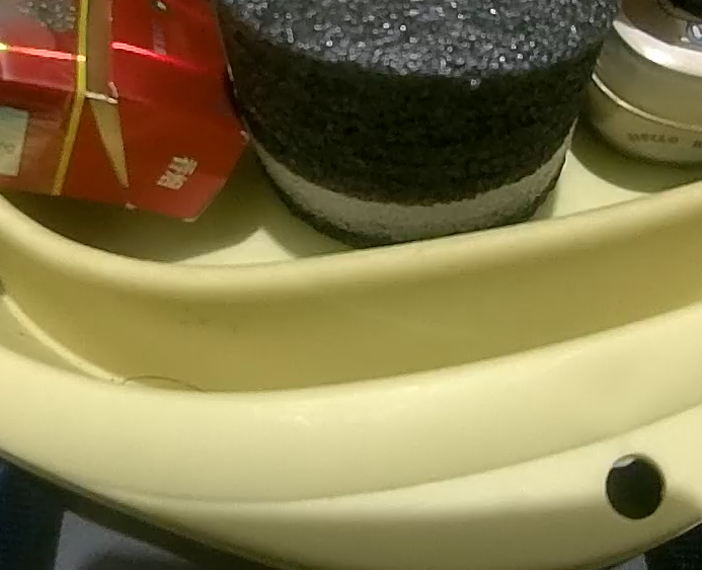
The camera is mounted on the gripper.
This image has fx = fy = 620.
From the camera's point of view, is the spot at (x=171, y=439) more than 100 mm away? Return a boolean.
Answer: false
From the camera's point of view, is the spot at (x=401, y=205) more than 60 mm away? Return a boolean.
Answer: true
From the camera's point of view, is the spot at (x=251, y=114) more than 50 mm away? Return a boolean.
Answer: true
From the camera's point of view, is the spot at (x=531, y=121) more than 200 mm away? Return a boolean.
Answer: false
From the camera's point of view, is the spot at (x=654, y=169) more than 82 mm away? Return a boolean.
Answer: true
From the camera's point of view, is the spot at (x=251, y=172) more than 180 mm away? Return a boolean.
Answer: false
